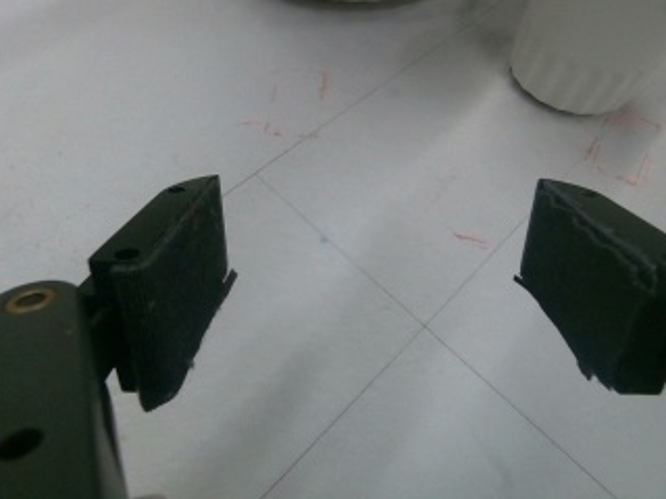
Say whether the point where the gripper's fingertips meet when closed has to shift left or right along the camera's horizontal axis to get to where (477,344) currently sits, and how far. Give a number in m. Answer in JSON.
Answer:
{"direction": "right", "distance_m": 0.042}

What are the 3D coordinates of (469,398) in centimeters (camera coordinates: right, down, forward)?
(4.5, 4.9, 14.6)

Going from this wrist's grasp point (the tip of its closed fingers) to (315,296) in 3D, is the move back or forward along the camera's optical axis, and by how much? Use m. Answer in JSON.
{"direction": "forward", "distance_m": 0.055}

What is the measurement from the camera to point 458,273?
0.554 feet

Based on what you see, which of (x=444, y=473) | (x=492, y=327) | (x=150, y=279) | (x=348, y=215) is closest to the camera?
(x=150, y=279)

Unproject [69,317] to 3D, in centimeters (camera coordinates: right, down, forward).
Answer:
(-4.1, 1.0, 7.1)

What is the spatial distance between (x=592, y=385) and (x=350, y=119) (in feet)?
0.471

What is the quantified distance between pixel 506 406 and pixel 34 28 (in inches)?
10.88

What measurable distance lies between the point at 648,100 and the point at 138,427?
0.261 meters

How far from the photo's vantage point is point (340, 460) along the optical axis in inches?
5.34

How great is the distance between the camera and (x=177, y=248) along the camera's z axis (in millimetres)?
86

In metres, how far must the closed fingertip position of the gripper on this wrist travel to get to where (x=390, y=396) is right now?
0.065

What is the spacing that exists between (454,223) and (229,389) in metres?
0.105

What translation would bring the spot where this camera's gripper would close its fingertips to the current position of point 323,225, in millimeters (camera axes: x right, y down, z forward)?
(-11, -5, 70)

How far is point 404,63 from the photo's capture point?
0.224 m

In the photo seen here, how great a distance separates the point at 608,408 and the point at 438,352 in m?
0.058

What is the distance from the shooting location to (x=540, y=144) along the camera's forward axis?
20.1cm

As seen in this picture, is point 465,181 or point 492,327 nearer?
point 492,327

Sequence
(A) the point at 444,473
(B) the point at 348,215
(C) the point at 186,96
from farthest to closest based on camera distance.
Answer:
1. (C) the point at 186,96
2. (B) the point at 348,215
3. (A) the point at 444,473

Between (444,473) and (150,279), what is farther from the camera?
(444,473)

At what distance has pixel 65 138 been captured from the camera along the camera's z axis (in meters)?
0.195

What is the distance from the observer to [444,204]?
0.184m

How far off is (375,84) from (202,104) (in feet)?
0.267

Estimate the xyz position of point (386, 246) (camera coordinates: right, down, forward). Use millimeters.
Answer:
(21, -1, 174)

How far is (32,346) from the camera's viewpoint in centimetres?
6.5

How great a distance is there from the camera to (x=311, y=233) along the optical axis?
0.176m

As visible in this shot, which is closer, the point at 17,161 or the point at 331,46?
the point at 17,161
